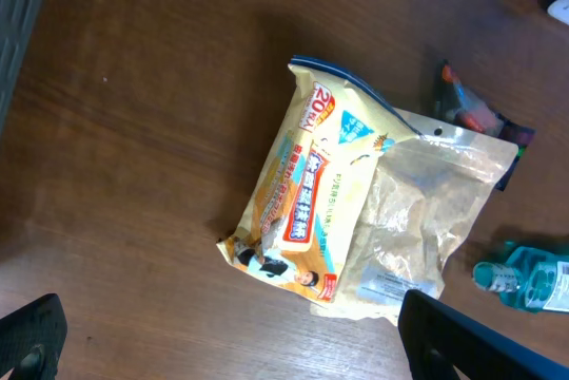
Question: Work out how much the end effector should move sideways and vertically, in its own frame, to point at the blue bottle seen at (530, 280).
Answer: right: 320 millimeters, then down: 177 millimeters

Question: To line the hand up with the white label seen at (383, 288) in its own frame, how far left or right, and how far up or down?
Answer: right: 152 millimeters, then down: 173 millimeters

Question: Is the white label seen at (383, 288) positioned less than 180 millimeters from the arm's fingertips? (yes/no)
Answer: no

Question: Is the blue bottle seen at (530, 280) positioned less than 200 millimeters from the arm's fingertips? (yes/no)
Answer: no

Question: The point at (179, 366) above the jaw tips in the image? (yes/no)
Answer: no

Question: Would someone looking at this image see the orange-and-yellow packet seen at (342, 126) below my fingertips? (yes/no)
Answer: no

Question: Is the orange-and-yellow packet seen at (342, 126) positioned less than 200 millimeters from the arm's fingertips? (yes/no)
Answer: no

